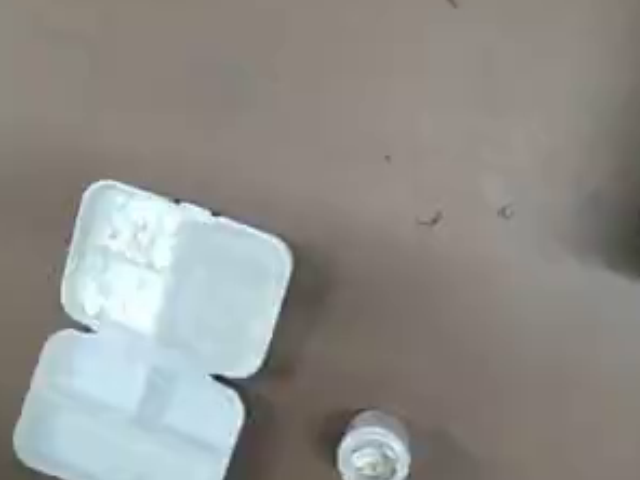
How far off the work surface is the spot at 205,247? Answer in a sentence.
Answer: The spot at 205,247 is 2.0 centimeters above the work surface.
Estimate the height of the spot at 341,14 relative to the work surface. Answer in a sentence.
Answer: Relative to the work surface, the height of the spot at 341,14 is 0.0 centimeters.
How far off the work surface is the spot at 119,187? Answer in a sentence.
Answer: The spot at 119,187 is 2.3 centimeters above the work surface.
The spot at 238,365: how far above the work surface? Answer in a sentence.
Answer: The spot at 238,365 is 1.6 centimeters above the work surface.
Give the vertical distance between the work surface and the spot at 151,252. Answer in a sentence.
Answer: Measured up from the work surface, the spot at 151,252 is at 1.5 centimeters.
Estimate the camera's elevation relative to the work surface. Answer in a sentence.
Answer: The camera is 41.6 centimeters above the work surface.
